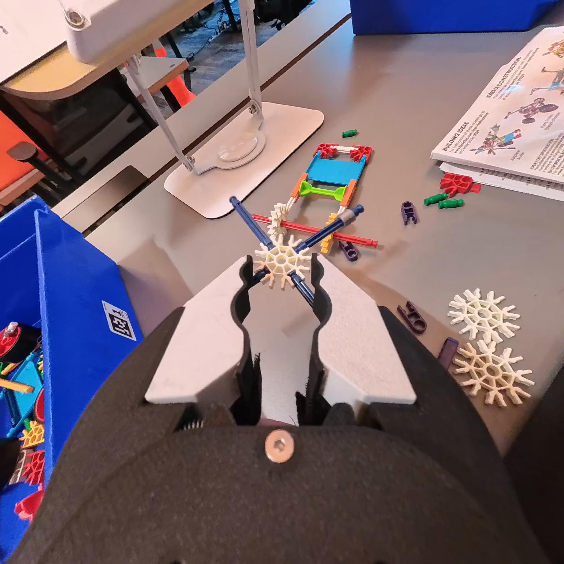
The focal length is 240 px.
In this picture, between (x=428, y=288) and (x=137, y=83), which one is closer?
(x=428, y=288)

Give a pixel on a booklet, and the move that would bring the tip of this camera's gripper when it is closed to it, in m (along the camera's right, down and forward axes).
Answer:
(503, 122), offset (0.200, -0.128, 0.062)

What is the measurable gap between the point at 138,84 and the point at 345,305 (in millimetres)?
295

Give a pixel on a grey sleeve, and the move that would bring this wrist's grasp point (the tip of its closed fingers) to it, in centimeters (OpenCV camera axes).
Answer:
[346, 218], offset (4.1, -2.6, 0.1)

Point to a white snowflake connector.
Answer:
[282, 259]

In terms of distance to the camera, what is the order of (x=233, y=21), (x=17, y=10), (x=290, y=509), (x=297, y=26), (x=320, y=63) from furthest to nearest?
(x=233, y=21)
(x=297, y=26)
(x=320, y=63)
(x=17, y=10)
(x=290, y=509)

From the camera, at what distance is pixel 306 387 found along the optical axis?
171 mm

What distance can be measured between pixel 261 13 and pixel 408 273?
317.6cm

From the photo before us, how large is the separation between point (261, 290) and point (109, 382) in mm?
165

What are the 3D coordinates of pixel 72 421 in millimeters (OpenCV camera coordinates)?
(-99, 66, 112)

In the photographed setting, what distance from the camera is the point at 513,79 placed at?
0.767 ft

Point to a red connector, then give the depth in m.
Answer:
(456, 183), 0.215 m

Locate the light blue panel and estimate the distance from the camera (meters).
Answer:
(335, 171), 0.265 meters

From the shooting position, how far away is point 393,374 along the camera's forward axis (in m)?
0.068

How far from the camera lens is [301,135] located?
32.5 cm

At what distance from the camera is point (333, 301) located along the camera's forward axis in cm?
9.5

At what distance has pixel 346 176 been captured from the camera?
25.7 cm

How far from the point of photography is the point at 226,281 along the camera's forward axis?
0.108 meters

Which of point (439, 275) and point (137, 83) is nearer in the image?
point (439, 275)

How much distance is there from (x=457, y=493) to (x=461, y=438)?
0.014 meters

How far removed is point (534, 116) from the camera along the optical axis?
0.206 metres

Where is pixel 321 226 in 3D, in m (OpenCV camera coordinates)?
(0.041, -0.057, 0.243)
